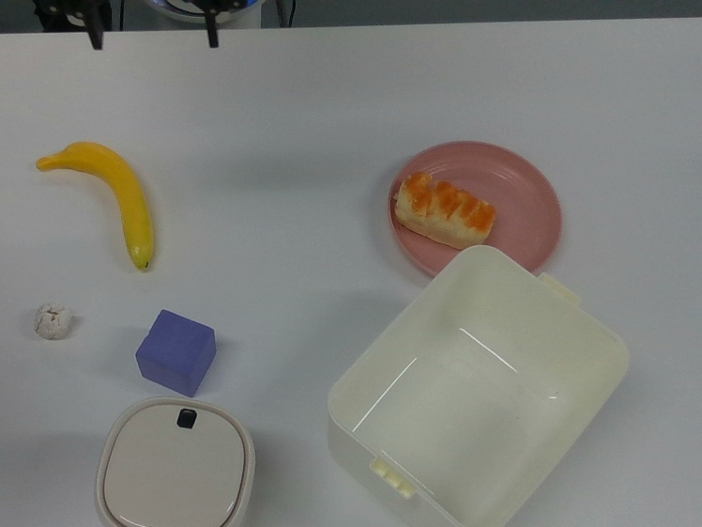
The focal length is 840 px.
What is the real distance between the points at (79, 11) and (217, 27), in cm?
10.4
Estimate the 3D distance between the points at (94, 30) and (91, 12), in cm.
1.4
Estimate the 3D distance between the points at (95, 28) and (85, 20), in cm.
1.1
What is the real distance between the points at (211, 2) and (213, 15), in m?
0.014
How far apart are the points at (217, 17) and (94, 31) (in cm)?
9.7
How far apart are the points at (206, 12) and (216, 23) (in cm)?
2.0
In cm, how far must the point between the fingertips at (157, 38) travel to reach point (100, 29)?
4.5
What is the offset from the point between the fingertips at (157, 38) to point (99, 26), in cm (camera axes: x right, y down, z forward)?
-4.4, -0.4, -1.5
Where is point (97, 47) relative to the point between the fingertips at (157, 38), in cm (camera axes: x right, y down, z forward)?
-4.7, 0.9, -0.6
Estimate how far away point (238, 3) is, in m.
0.617
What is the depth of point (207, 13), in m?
0.627
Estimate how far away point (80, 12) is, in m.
0.626
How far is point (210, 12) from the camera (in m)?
0.627
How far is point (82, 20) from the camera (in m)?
0.643
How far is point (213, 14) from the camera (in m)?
0.628
